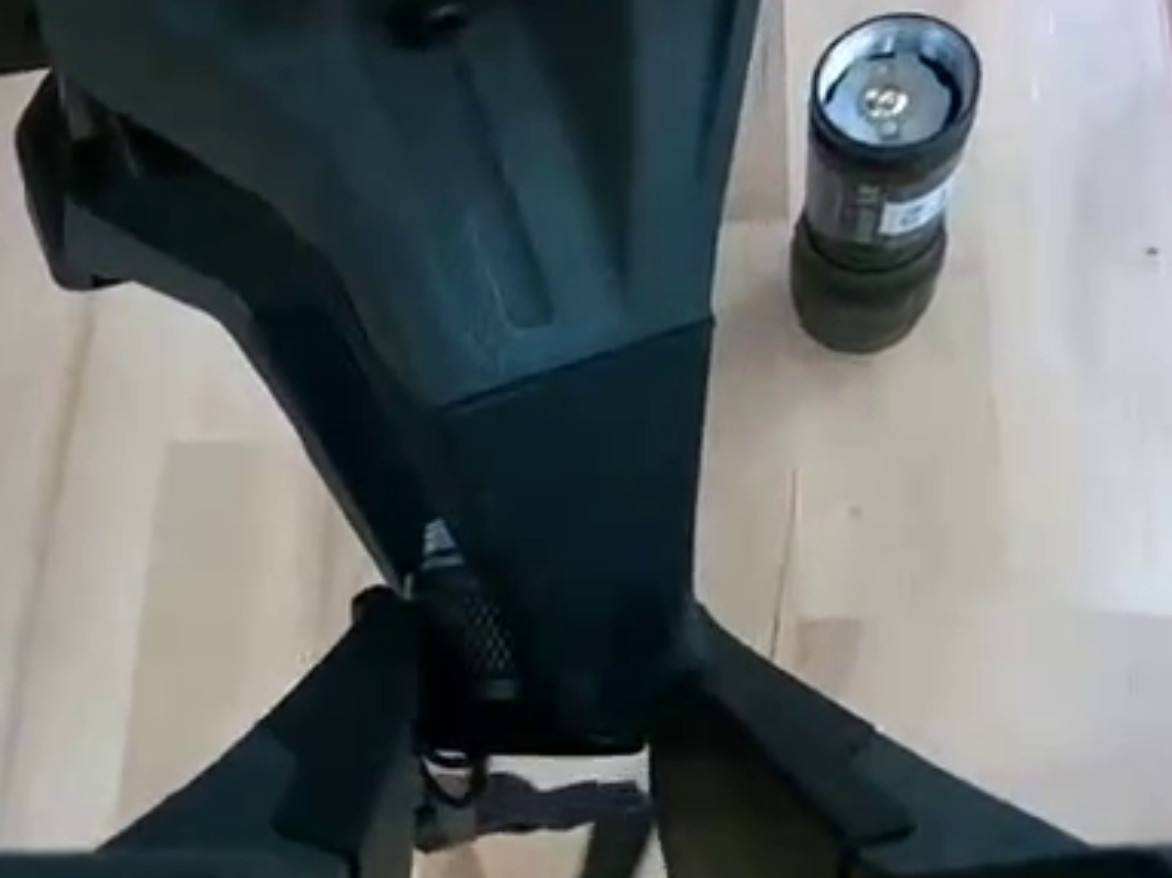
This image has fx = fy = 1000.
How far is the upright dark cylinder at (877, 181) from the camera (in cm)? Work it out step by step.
True size ≈ 2.8 cm
Endpoints: (805, 170), (950, 194)
Size in pixels = sqrt((950 - 805)^2 + (194 - 170)^2) = 147 px
Distance = focal length * true size / size in pixels = 1000 * 2.8 / 147 = 19.0 cm
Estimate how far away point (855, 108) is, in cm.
18.0
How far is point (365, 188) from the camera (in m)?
0.074
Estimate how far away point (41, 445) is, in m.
0.326
